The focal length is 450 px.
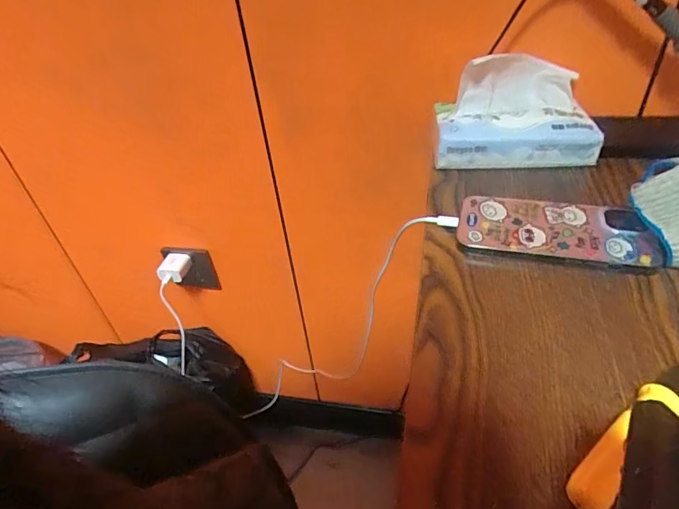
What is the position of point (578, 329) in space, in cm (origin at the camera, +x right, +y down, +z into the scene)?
(15.5, 4.9, 29.3)

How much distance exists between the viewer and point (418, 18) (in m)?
0.362

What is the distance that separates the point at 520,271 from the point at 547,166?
0.145 metres

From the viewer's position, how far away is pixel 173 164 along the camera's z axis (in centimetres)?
67.7

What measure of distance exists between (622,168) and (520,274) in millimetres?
192

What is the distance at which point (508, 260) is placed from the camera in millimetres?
342

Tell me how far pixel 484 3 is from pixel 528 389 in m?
0.370

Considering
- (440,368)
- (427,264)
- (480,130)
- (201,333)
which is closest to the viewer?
(440,368)

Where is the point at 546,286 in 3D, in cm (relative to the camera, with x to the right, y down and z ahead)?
(14.7, 2.3, 32.1)

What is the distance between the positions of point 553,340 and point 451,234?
0.123 metres

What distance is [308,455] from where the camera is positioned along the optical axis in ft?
3.250

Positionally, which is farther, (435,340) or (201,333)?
(201,333)

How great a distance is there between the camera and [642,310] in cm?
30.1

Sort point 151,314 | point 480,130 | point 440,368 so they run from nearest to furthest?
point 440,368, point 480,130, point 151,314

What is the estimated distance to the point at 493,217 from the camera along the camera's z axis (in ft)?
1.209

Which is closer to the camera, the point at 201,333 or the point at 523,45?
the point at 523,45

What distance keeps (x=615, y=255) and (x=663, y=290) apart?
37 mm

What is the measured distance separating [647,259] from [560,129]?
145 millimetres

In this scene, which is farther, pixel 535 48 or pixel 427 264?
pixel 535 48

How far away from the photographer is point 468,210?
0.378m

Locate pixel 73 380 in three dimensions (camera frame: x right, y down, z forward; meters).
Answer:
(-0.284, 0.135, 0.481)

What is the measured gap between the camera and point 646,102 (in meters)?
0.455

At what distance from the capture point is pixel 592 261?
1.074 feet
